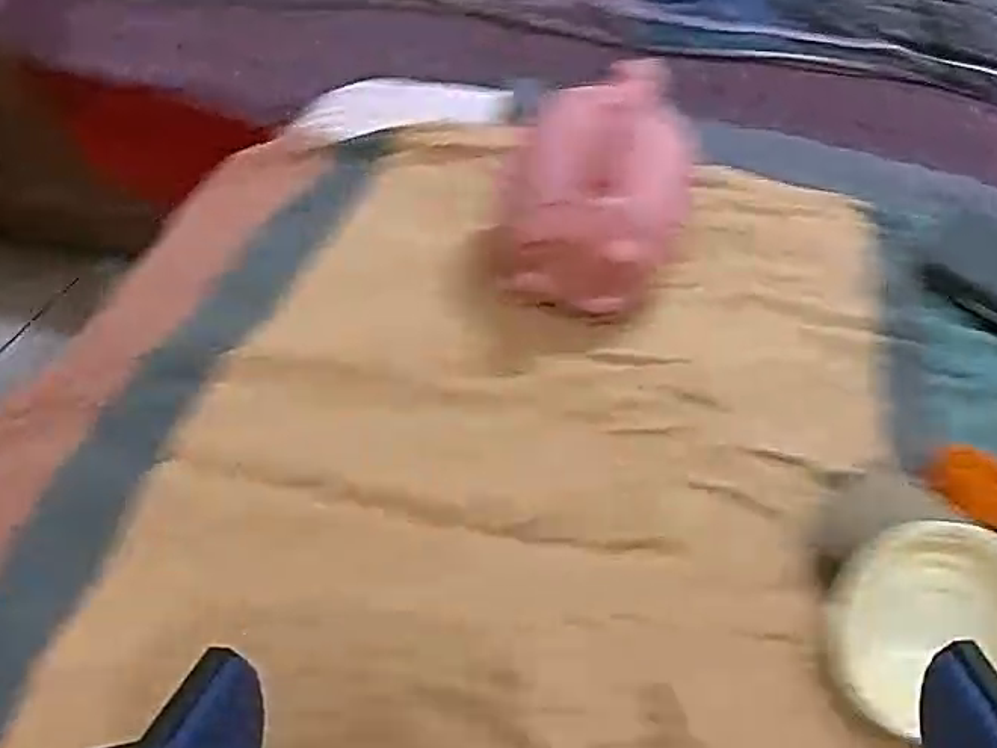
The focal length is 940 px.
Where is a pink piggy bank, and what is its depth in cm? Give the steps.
Position in the image: (606, 156)
Opposite edges: (577, 312), (613, 70)
Apparent span = √((613 - 577)² + (312 - 70)²) = 245 px
Real span ≈ 9.1 cm
Depth = focal length · real span / apparent span = 940 · 9.1 / 245 = 34.9 cm
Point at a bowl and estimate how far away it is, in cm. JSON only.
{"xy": [926, 585], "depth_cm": 24.0}
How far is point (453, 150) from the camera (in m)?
0.434
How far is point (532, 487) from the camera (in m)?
0.276
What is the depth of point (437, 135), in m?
0.444
